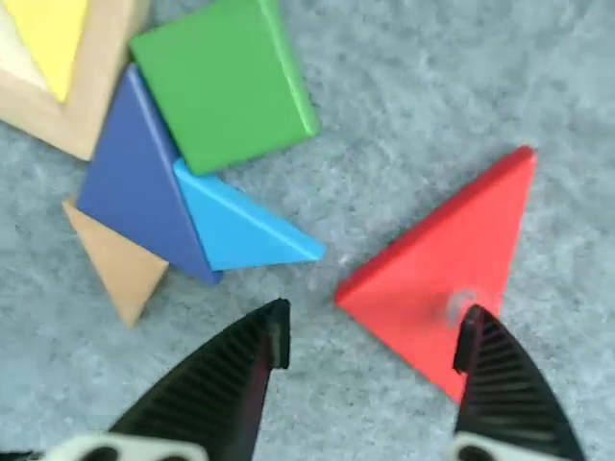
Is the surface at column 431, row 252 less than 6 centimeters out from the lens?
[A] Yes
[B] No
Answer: [B] No
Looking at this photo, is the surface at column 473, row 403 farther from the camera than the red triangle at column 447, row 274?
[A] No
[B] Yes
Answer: [A] No
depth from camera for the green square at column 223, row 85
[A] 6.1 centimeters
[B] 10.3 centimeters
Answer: [B] 10.3 centimeters
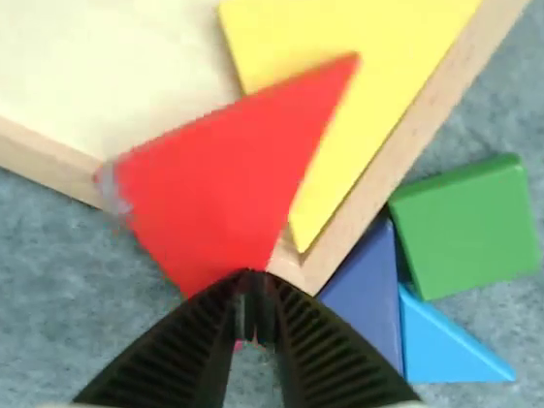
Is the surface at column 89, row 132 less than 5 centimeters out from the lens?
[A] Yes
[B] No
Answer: [B] No
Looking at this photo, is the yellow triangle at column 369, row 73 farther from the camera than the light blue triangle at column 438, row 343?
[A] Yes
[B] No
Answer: [B] No
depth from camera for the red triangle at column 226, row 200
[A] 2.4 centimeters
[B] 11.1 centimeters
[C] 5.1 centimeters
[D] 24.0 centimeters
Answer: [B] 11.1 centimeters
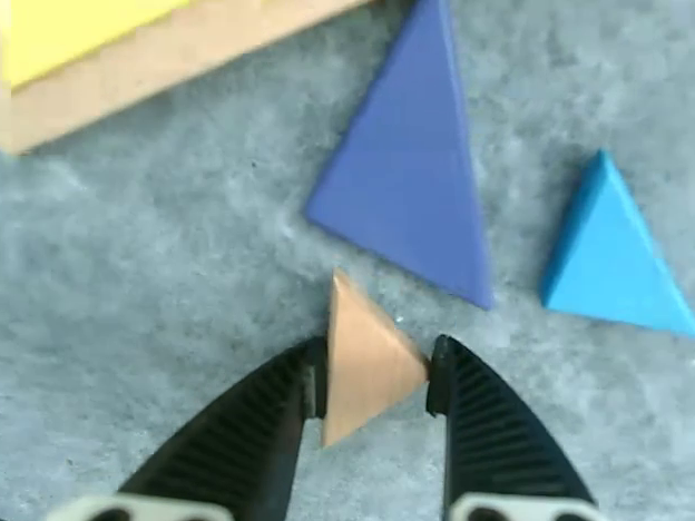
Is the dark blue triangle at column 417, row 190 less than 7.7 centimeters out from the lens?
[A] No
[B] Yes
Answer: [A] No
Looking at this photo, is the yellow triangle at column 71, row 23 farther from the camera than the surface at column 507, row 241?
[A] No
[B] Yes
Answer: [A] No
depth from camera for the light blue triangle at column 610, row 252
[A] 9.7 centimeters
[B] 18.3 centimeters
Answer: [A] 9.7 centimeters
